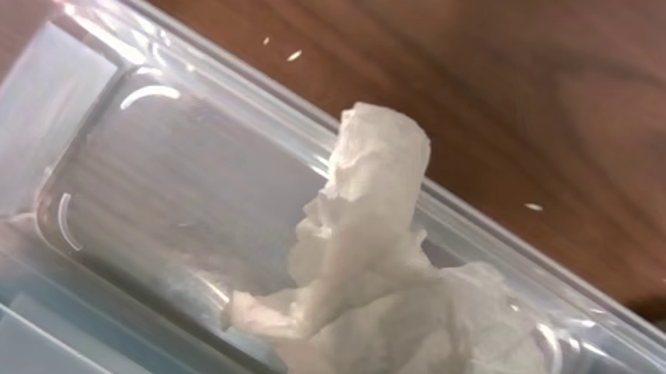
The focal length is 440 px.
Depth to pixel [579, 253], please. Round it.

Roughly 0.25 m

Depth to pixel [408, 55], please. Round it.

Roughly 0.26 m

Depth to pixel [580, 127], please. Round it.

Roughly 0.26 m

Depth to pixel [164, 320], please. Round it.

Roughly 0.24 m

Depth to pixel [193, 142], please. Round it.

Roughly 0.25 m

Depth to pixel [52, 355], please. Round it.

Roughly 0.17 m

